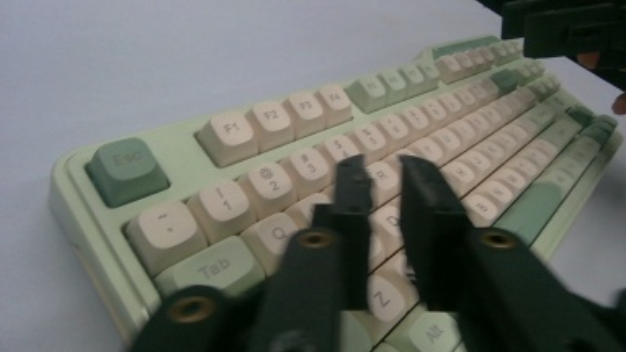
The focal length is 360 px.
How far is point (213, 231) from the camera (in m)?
0.11
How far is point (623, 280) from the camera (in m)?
0.21
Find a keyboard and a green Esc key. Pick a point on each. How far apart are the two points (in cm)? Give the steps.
Keyboard: at (183, 198), depth ≈ 12.0 cm
Green Esc key: at (126, 172), depth ≈ 11.0 cm
Difference in the image plane ≈ 1.6 cm
Depth difference = 12.0 − 11.0 = 1.0 cm
Total distance = √(difference in the image plane² + depth difference²) = √(1.6² + 1.0²) = 1.9 cm
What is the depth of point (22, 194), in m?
0.13
